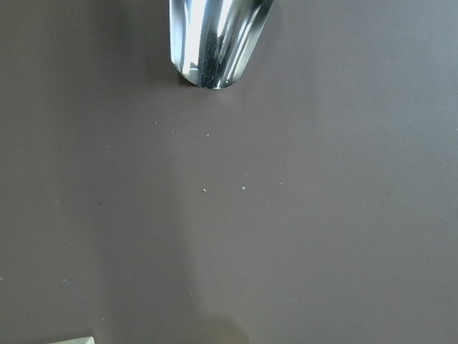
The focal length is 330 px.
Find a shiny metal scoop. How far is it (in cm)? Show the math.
Position in the image: (215, 34)
Edges: (170, 44), (255, 44)
Size in pixels = 255 − 170 = 85 px
Physical size ≈ 7.8 cm
Distance = focal length × physical size / size in pixels = 330 × 7.8 / 85 = 30.3 cm
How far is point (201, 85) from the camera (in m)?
0.32
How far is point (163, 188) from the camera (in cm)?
33.4
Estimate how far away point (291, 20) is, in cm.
32.4
